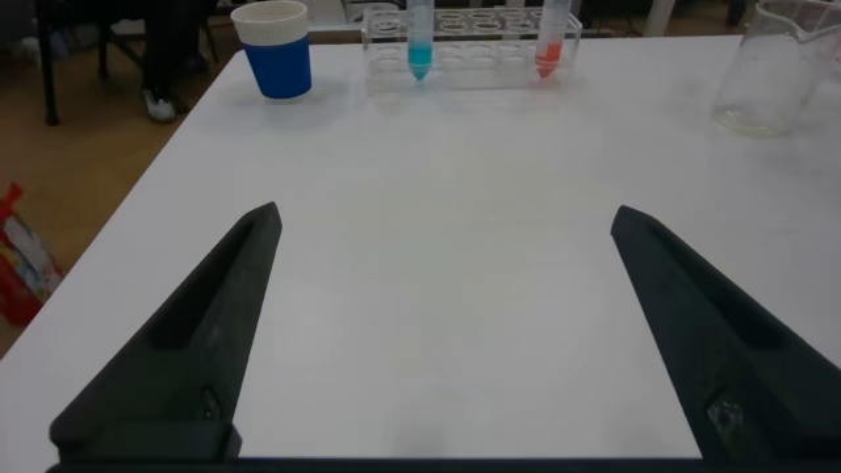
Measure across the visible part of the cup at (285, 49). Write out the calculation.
Real span ~ 6.4 cm
Edges: (245, 52), (308, 48)
Span in the image = sqrt((308 - 245)**2 + (52 - 48)**2) = 63 px
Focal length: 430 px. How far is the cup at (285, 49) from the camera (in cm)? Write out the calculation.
Depth = focal length * real span / span in the image = 430 * 6.4 / 63 = 43.7 cm
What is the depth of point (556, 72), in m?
0.529
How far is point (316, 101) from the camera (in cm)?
48.1
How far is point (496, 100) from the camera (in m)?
0.481
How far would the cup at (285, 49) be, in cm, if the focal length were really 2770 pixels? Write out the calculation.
Depth = focal length * real span / span in the image = 2770 * 6.4 / 63 = 281.4 cm
